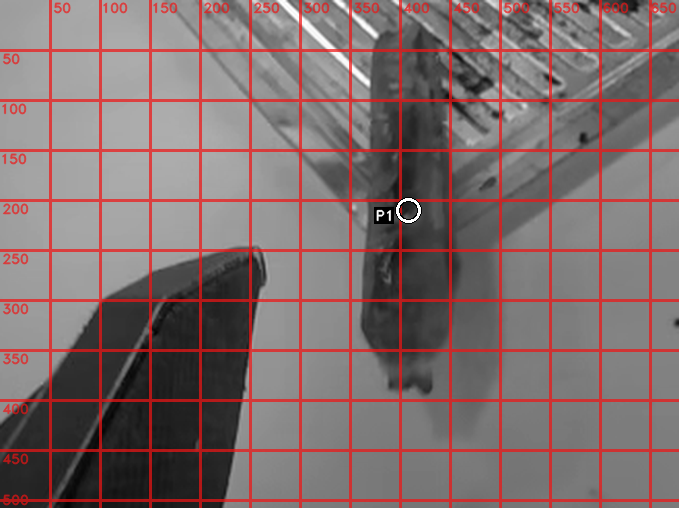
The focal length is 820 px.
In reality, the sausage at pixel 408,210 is 18 mm wide.
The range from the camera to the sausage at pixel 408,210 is 165 mm.
